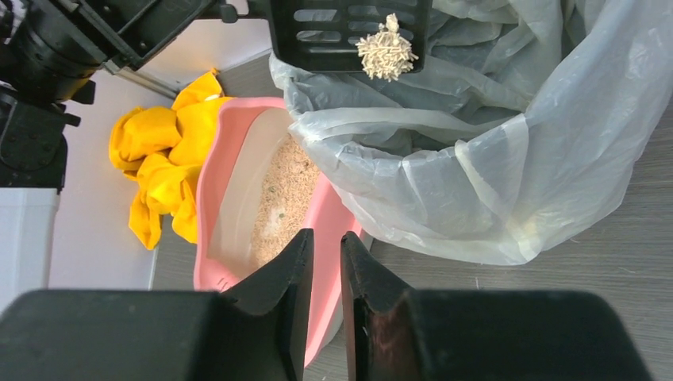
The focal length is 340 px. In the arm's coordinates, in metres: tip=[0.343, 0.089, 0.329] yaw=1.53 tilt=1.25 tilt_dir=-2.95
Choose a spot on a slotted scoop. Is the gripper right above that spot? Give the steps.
Slotted scoop: at (316, 27)
Where the gripper would land: (483, 277)
Offset right in the picture ~ -0.037 m
Offset up in the picture ~ 0.165 m
Picture right, in the arm's axes = (cos(yaw), sin(yaw)) = (cos(1.53), sin(1.53)) = (0.041, 0.999)
Picture up, in the arm's axes = (-sin(yaw), cos(yaw)) = (-0.999, 0.041)
Move = offset right * picture right + offset up * picture up = -0.037 * (0.041, 0.999) + 0.165 * (-0.999, 0.041) = (-0.166, -0.030) m
New position = tip + move = (0.343, 0.089) + (-0.166, -0.030) = (0.177, 0.059) m
Length of the move = sqrt((-0.166)**2 + (-0.030)**2) = 0.169 m
Lined up (within 0.02 m)? 0.169 >= 0.02, so no
